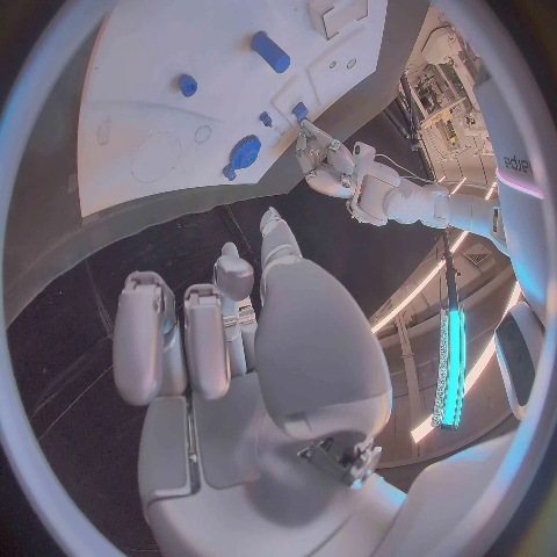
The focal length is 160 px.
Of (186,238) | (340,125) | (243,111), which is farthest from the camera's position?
(186,238)

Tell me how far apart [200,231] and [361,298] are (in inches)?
47.97

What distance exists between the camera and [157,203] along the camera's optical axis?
19.7 cm

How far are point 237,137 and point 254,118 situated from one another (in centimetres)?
3.7

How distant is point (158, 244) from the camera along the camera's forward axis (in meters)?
0.645

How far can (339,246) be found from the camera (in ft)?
3.335

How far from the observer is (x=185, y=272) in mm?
731

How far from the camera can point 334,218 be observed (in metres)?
0.959

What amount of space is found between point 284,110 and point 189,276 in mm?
739

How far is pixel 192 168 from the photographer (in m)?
0.197

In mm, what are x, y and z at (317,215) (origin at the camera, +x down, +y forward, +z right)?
(-327, 960, 287)

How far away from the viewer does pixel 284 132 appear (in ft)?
0.900

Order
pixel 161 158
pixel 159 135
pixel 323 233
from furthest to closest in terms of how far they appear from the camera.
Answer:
pixel 323 233, pixel 161 158, pixel 159 135

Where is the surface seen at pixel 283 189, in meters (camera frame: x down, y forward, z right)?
(-0.331, 0.687, 0.049)

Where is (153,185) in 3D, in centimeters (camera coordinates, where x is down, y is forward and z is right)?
(-10.1, 16.0, -16.2)

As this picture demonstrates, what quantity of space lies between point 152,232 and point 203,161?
25.60 inches

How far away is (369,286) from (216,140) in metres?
1.273

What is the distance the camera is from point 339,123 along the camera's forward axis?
0.375m

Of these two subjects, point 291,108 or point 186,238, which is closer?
point 291,108

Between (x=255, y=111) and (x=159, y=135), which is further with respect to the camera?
(x=255, y=111)

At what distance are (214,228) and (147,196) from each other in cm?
76.7

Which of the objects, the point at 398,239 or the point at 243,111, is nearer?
the point at 243,111

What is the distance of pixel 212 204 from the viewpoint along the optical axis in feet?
1.159
